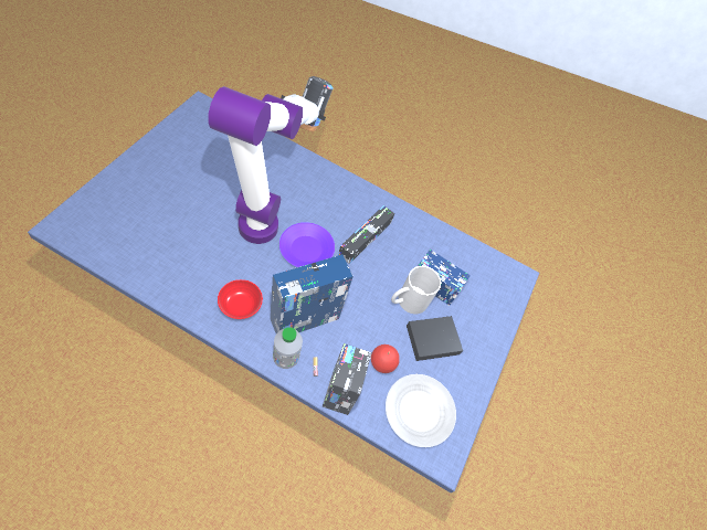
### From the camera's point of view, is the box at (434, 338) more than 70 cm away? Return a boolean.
True

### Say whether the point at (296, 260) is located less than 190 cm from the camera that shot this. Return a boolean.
True

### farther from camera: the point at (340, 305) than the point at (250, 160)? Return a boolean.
True

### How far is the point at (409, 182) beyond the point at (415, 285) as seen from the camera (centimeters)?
102 cm, approximately.

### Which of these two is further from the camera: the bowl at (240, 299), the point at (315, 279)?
The bowl at (240, 299) sits farther back.

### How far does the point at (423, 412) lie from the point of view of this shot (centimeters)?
It's about 114 cm away.

